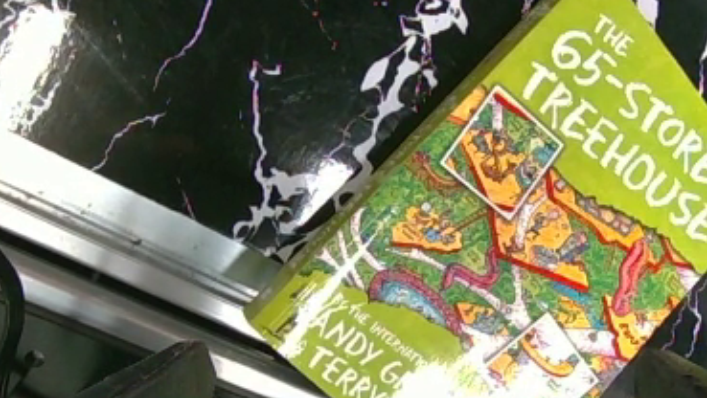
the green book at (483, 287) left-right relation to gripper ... right
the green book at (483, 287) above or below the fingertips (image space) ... above
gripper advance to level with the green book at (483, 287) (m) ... 0.105
